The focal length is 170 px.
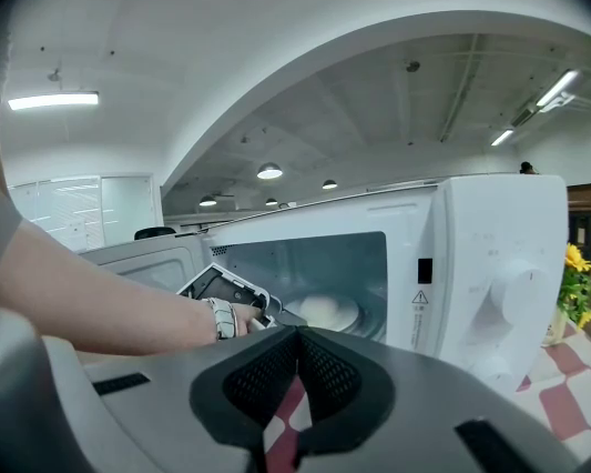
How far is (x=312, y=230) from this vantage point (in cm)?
16.9

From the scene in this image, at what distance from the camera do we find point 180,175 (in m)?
2.495

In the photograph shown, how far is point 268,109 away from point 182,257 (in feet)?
10.760

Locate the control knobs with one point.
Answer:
(516, 293)

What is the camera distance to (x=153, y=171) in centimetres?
254.4

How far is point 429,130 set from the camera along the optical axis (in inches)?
123.33

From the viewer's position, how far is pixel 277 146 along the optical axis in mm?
3880

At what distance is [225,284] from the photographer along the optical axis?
200 millimetres

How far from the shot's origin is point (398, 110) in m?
2.642

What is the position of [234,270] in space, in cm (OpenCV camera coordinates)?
(-13.2, 7.2, 34.6)

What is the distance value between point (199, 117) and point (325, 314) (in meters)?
2.392

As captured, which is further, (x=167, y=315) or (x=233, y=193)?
(x=233, y=193)

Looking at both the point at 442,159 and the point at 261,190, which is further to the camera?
the point at 261,190

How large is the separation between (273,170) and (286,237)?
338.5 cm

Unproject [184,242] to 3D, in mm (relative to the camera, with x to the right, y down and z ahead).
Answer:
(-189, 8, 258)

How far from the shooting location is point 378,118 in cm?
297.6

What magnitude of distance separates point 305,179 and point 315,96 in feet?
10.743

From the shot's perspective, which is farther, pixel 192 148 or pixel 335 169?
pixel 335 169
